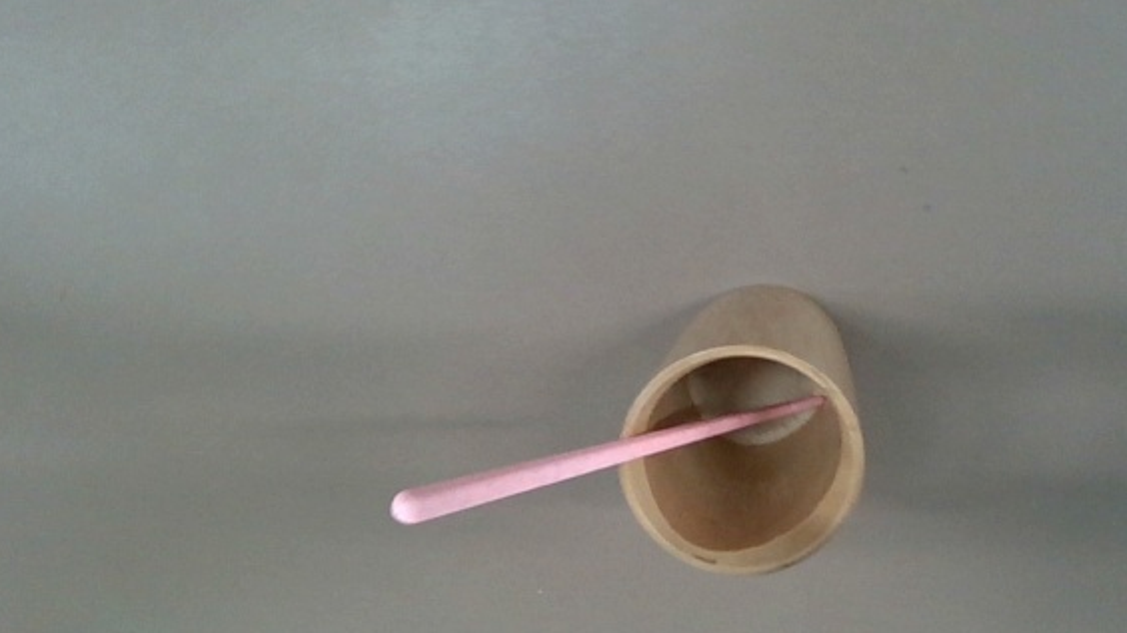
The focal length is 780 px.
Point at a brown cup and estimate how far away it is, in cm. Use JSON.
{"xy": [748, 502], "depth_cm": 31.1}
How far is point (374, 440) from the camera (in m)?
0.432
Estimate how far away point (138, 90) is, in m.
0.398
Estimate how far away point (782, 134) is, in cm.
33.8
